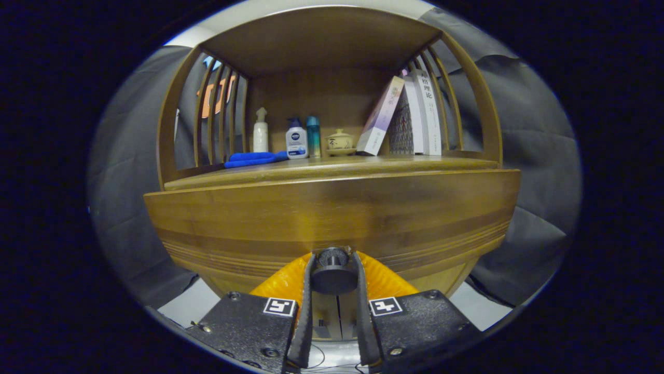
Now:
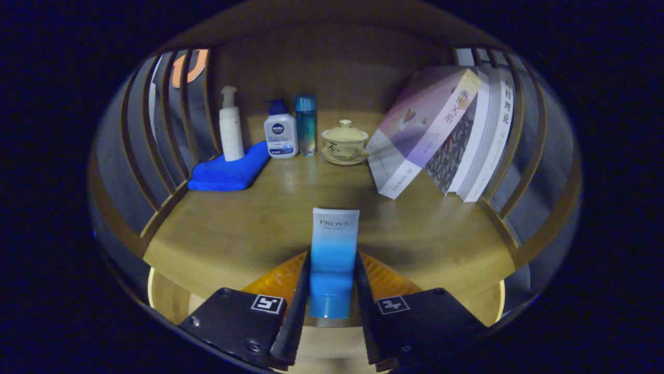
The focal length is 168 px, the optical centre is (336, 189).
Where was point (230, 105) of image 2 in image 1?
[261, 121]
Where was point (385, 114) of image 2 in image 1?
[364, 125]
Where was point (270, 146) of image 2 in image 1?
[288, 149]
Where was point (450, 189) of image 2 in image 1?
[415, 149]
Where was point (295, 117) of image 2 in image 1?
[306, 130]
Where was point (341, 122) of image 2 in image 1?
[337, 130]
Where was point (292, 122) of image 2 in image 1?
[304, 132]
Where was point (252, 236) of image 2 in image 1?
[283, 163]
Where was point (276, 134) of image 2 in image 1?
[294, 140]
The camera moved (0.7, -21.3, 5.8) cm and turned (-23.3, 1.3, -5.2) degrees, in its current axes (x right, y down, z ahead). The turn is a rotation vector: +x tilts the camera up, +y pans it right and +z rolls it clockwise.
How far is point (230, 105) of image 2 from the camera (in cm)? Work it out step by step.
Match in image 1: (261, 121)
Lens distortion: too large to triangulate
Estimated depth ≈ 23.3 cm
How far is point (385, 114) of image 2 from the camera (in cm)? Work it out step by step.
Match in image 1: (364, 125)
Lens distortion: too large to triangulate
Estimated depth ≈ 29.1 cm
